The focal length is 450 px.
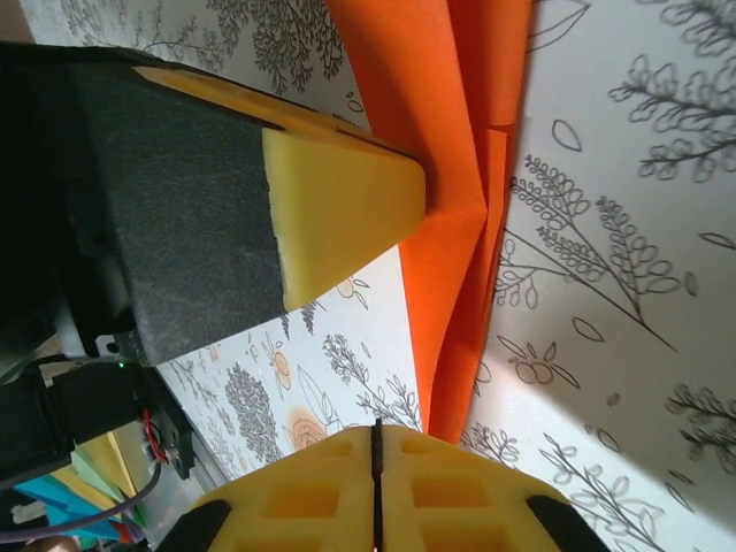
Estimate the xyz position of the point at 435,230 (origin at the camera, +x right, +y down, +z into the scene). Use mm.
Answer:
(15, -11, 105)

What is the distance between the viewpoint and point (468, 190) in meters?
0.095

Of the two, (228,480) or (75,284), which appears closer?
(75,284)

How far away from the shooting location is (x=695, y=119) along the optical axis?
0.216ft

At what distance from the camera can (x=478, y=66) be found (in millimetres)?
85

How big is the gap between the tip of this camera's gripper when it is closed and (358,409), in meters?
0.065

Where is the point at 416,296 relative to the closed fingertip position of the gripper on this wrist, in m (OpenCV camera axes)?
(0.010, -0.030, 0.020)

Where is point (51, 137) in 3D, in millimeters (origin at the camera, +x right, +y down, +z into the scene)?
(-56, -24, 78)

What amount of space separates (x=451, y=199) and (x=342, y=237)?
0.090 feet

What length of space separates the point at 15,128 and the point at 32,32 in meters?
0.419

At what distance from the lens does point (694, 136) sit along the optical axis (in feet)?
0.218

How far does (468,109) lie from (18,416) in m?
0.391

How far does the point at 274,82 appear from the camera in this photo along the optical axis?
0.464 ft

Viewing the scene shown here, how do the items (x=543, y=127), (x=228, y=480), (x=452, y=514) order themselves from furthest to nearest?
(x=228, y=480) → (x=543, y=127) → (x=452, y=514)

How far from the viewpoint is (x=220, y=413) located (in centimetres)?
27.8

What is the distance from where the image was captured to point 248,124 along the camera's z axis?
0.244 ft

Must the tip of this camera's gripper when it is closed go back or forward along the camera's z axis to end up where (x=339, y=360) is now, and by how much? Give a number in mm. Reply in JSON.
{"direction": "forward", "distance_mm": 64}

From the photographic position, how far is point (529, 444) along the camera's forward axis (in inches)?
4.14

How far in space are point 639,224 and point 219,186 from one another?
2.85 inches

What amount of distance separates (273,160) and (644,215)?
63mm

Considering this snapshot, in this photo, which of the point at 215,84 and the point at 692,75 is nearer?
the point at 692,75

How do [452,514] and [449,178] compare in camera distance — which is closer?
[452,514]

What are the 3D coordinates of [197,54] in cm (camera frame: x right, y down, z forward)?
(-6.8, -8.7, 17.5)

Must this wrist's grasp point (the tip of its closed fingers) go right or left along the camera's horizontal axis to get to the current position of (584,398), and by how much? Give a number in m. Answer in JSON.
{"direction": "right", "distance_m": 0.043}

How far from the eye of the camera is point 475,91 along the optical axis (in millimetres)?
87

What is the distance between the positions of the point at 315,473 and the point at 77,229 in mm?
65

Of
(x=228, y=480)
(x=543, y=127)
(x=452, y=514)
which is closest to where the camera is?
(x=452, y=514)
